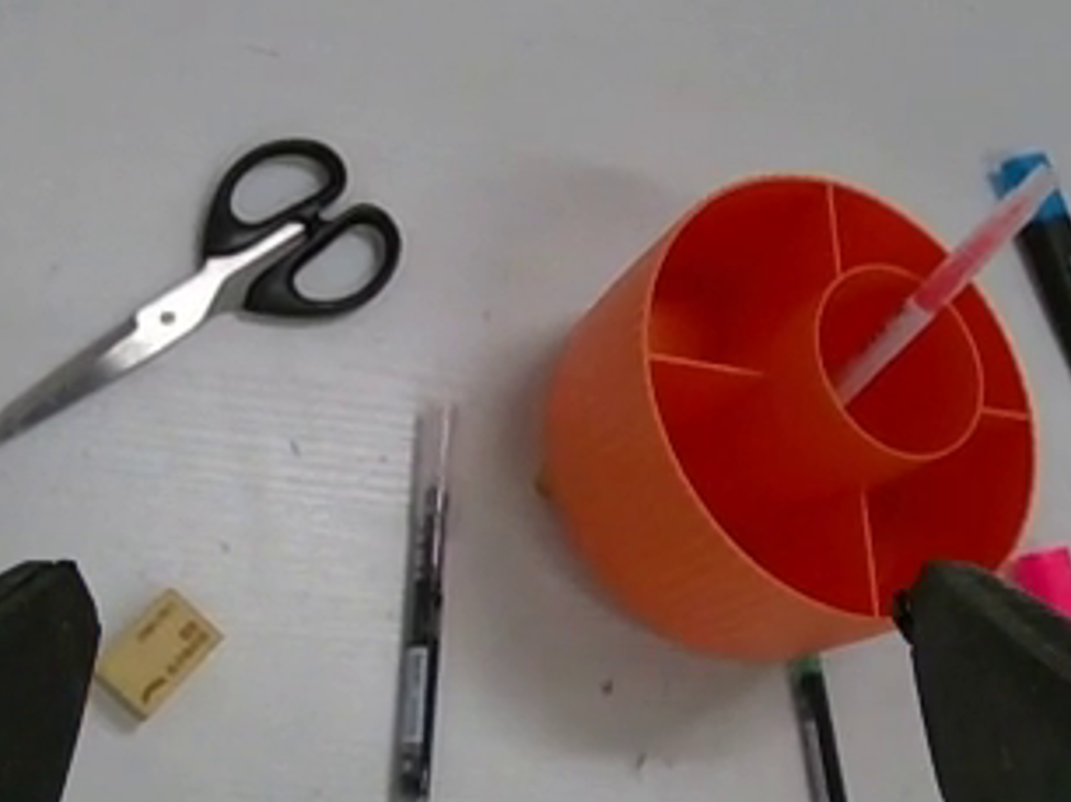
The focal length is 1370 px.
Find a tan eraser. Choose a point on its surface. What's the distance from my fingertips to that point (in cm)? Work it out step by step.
Where the fingertips would meet: at (498, 589), depth ~ 14.9 cm
Tan eraser: at (141, 667), depth ~ 38.9 cm
Forward = object depth - fingertip depth = 38.9 - 14.9 = 24.0 cm
Right of the fingertips ~ -11.1 cm
Down from the fingertips ~ 4.8 cm
Total distance = sqrt(forward**2 + right**2 + down**2) = sqrt(24.0**2 + (-11.1)**2 + 4.8**2) = 26.9 cm
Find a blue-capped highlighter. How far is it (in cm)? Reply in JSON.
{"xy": [1051, 246], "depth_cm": 61.2}
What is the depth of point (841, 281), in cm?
40.3
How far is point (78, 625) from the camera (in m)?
0.147
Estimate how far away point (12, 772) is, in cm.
12.8
